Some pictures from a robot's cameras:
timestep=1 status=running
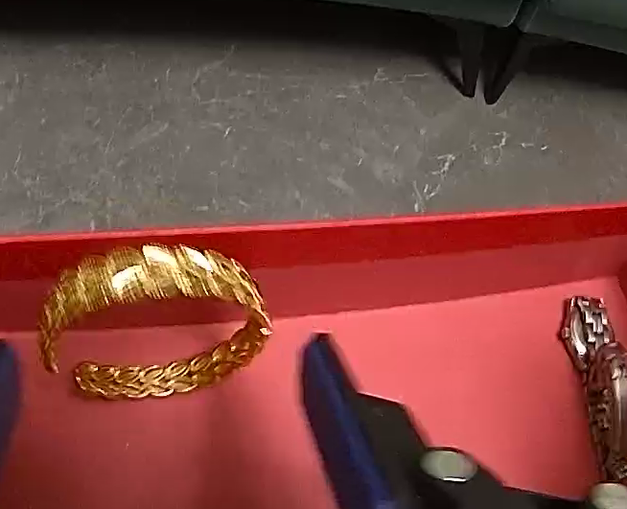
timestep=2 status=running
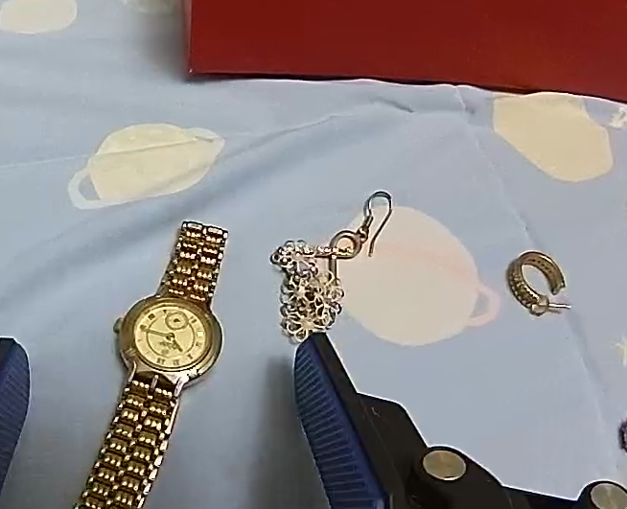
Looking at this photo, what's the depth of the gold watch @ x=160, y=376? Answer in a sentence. The depth of the gold watch @ x=160, y=376 is 4.9 inches.
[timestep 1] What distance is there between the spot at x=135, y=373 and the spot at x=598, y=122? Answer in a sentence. Taking depth into account, the spot at x=135, y=373 and the spot at x=598, y=122 are 40.0 inches apart.
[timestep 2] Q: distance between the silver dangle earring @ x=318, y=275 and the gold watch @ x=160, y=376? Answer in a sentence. As the crow flies, the silver dangle earring @ x=318, y=275 to the gold watch @ x=160, y=376 is 1.9 inches.
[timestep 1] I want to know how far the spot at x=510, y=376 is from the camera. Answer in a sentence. The distance from the camera to the spot at x=510, y=376 is 7.5 inches.
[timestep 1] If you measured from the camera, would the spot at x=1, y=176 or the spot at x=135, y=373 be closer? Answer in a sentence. Checking the spot at x=1, y=176 against the spot at x=135, y=373, the one with less depth is the spot at x=135, y=373.
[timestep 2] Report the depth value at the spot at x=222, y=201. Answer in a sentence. Seen from the camera, the spot at x=222, y=201 lies at a depth of 6.1 inches.
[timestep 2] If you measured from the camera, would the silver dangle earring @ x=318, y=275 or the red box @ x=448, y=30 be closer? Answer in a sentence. Looking at the silver dangle earring @ x=318, y=275 and the red box @ x=448, y=30, the camera sits closer to the silver dangle earring.
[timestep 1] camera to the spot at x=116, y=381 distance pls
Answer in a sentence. The camera sees the spot at x=116, y=381 at a depth of 6.1 inches.
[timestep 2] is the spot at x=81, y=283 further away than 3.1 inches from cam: yes
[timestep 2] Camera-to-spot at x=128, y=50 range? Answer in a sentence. The range from the camera to the spot at x=128, y=50 is 7.1 inches.
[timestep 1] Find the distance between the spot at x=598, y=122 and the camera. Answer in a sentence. The distance between the lens and the spot at x=598, y=122 is 37.8 inches.
